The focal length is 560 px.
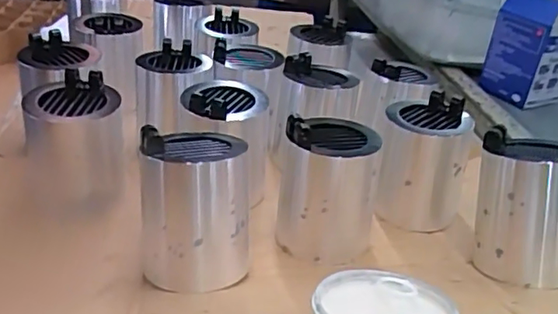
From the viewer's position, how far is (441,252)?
0.552 metres

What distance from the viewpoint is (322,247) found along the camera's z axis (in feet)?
1.728

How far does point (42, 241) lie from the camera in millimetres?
534

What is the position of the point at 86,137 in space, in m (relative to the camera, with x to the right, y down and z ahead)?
(-0.178, -0.018, 0.520)

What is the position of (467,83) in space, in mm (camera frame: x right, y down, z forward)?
(302, -118, 902)

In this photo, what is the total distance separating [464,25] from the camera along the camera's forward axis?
94.5 centimetres

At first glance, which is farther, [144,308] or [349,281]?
[144,308]

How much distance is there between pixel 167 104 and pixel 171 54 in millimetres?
77

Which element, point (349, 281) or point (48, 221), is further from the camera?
point (48, 221)

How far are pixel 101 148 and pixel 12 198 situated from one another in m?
0.123

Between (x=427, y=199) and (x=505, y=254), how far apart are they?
10.4 cm

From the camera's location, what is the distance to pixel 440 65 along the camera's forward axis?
0.958m

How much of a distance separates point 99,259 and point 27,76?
8.80 inches

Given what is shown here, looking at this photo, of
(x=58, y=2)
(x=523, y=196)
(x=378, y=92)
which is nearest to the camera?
(x=523, y=196)

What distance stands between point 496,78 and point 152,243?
2.254ft

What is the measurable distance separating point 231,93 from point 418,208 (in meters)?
0.224

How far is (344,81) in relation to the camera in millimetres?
636

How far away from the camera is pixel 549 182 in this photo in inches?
17.86

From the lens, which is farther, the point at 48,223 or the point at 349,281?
the point at 48,223

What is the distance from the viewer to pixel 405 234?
1.875 feet

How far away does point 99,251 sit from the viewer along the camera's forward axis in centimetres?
51.5

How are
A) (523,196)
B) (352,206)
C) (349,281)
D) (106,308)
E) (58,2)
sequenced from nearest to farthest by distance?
(349,281)
(106,308)
(523,196)
(352,206)
(58,2)

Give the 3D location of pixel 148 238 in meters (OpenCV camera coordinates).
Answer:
(-0.107, 0.067, 0.458)
